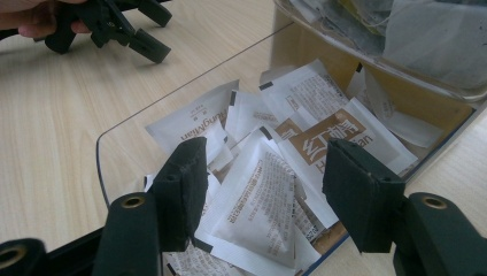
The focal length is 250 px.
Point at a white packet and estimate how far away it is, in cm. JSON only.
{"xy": [304, 89], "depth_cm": 16.6}
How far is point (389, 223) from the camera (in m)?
0.07
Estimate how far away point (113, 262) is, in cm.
4.7
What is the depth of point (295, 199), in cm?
12.7
